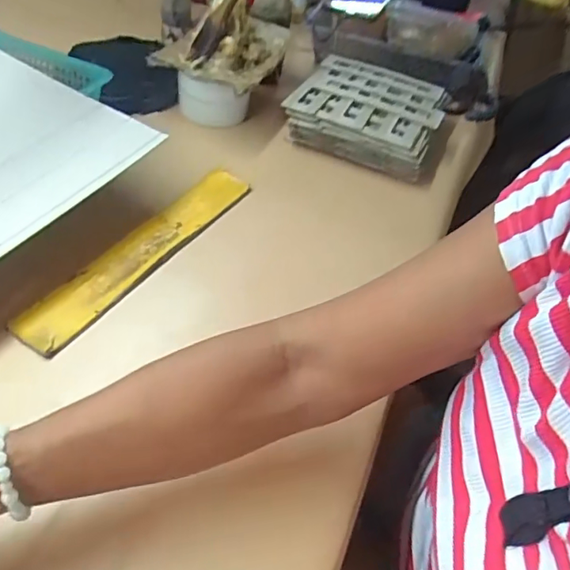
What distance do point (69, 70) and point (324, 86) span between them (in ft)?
0.955

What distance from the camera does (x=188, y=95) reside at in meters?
0.616

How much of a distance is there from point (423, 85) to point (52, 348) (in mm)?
536

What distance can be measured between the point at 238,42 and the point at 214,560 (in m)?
0.513

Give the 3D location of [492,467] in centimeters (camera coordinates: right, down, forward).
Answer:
(10.5, 9.3, 27.4)

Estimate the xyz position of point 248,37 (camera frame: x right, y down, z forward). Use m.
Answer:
(-0.042, -0.281, 0.612)

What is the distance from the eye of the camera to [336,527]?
0.362 meters

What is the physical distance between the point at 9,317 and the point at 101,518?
0.603 feet

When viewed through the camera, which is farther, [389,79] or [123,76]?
[389,79]

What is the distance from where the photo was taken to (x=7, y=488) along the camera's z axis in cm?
26.9

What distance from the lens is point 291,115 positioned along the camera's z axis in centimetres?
62.4

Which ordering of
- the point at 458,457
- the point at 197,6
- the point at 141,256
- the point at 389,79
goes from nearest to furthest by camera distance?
the point at 458,457 < the point at 141,256 < the point at 389,79 < the point at 197,6

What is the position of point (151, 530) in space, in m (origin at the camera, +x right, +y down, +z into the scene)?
(-0.086, 0.159, 0.349)

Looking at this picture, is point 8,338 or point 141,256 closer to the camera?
point 8,338

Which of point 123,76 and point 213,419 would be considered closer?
point 213,419

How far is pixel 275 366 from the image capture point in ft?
1.028

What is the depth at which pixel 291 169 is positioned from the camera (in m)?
0.600

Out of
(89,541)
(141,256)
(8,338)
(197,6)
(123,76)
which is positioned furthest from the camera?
(197,6)

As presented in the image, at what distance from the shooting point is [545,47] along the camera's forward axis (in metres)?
1.304

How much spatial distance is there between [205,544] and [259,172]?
37.6cm

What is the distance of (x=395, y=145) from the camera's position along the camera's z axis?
0.594m

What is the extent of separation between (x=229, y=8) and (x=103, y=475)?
49.6cm

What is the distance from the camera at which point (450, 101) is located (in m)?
0.735
